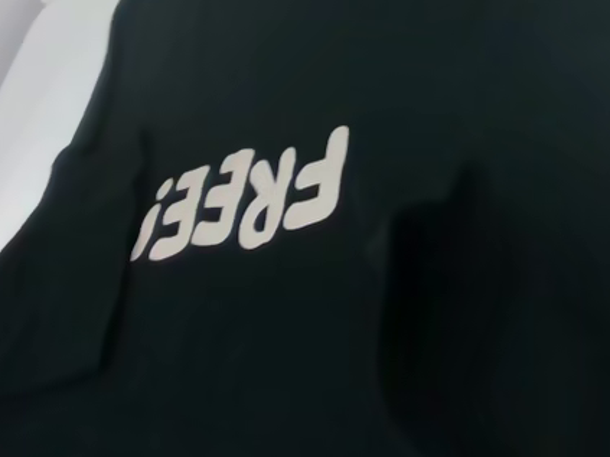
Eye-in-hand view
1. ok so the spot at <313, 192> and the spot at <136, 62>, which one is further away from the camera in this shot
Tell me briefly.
The spot at <136, 62> is farther.
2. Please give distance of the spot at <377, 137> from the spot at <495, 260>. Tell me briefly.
Looks like 101 millimetres.
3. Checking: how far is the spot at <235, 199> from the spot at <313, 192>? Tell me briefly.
Just about 63 millimetres.
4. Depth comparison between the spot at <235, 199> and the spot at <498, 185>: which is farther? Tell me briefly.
The farther one is the spot at <235, 199>.
